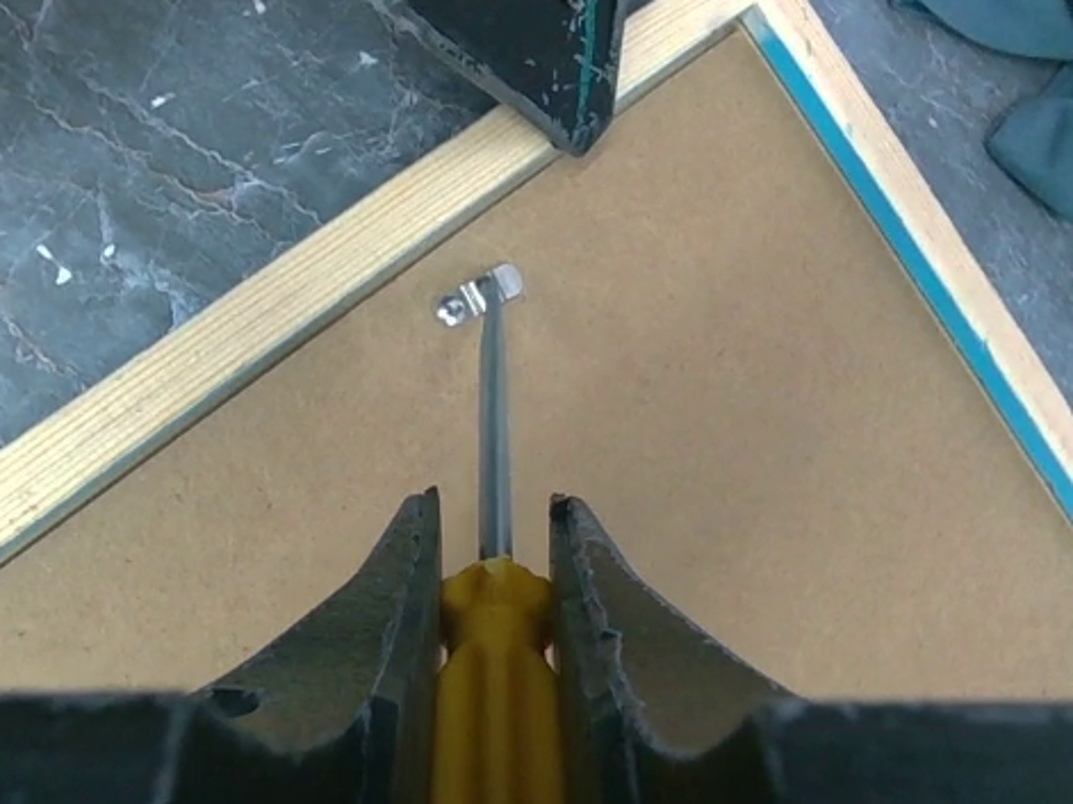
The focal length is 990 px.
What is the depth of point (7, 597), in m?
0.184
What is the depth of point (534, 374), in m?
0.225
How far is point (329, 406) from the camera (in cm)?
20.9
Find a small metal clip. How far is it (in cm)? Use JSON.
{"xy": [500, 285], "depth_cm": 22.3}
